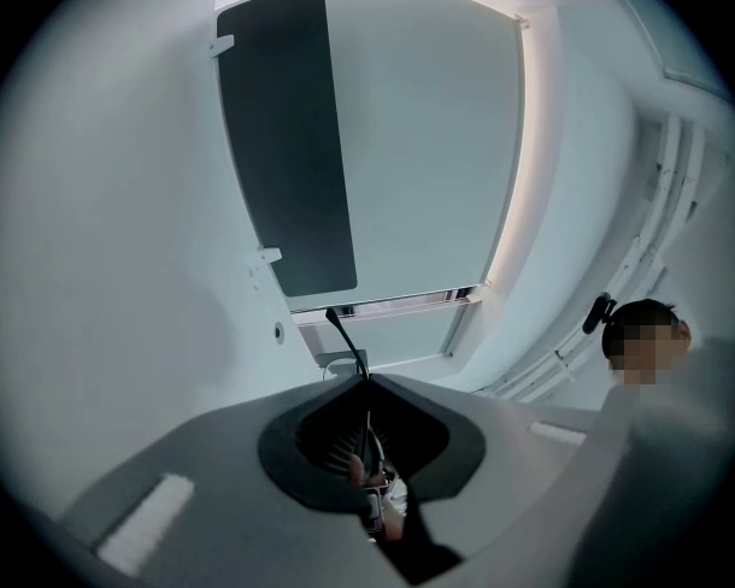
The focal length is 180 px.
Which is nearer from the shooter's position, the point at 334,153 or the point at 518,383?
the point at 334,153

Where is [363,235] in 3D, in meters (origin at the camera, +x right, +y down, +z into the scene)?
(-0.015, -0.210, 0.630)

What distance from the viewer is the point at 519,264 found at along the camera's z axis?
66.5 cm

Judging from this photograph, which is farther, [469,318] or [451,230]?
[469,318]

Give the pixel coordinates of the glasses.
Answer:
(342, 333)

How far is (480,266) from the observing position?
2.641 ft

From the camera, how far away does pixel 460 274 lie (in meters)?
0.818

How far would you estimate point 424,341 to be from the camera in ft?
3.977

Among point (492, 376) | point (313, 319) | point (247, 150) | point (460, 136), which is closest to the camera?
point (247, 150)

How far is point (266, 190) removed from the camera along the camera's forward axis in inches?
13.78

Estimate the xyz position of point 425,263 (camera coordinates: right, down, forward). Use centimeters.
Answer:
(25.0, -13.1, 74.8)

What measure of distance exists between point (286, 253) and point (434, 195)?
20.40 inches

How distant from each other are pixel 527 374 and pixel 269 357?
2.459 meters

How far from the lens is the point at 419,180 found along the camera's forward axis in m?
0.521

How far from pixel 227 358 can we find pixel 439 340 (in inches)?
48.96

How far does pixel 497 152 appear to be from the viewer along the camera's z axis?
0.461 meters

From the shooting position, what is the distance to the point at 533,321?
0.987 meters

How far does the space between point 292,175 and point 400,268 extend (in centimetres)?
53.3
